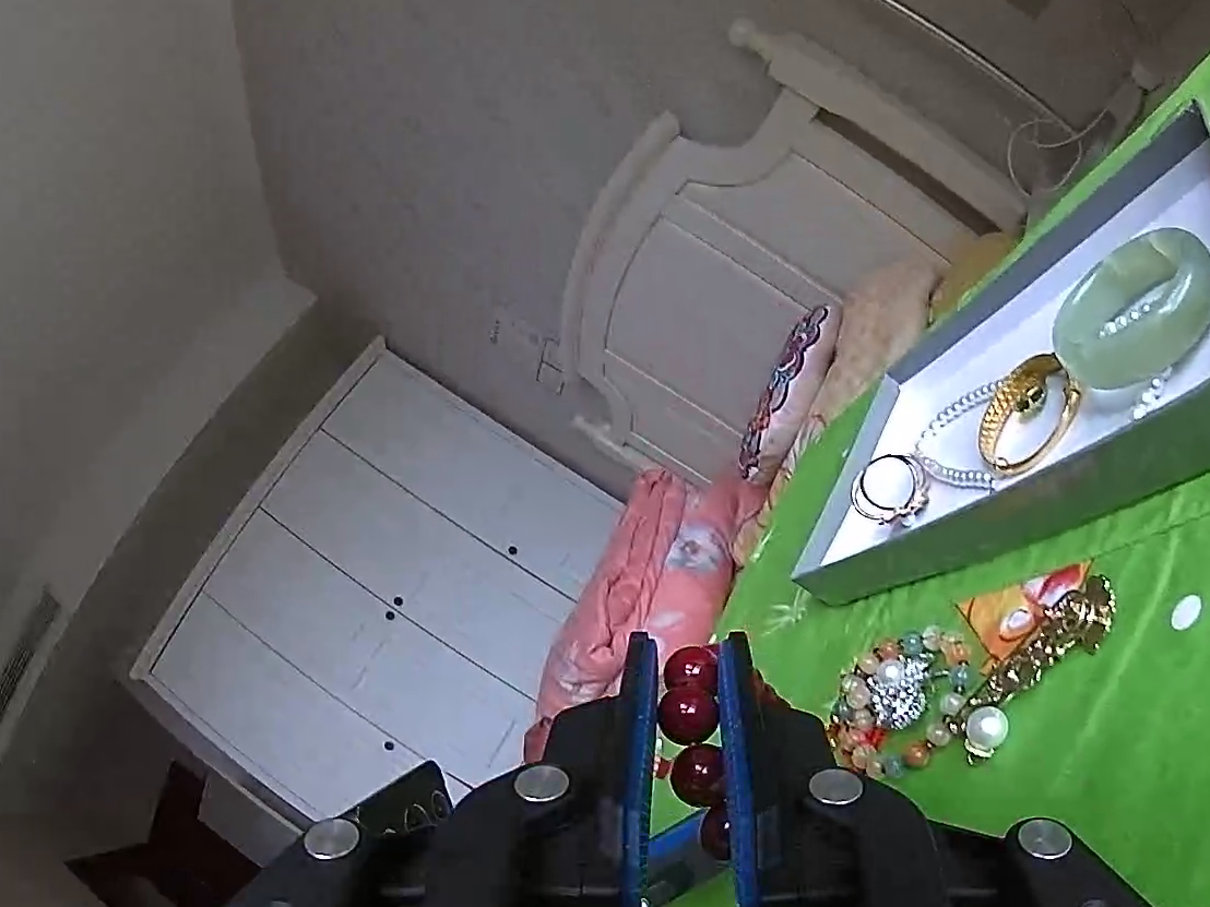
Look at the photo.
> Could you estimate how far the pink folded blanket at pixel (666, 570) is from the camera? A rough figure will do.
138 centimeters
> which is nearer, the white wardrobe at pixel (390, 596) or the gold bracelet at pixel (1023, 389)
The gold bracelet
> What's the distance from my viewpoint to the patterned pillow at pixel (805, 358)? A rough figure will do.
116 centimeters
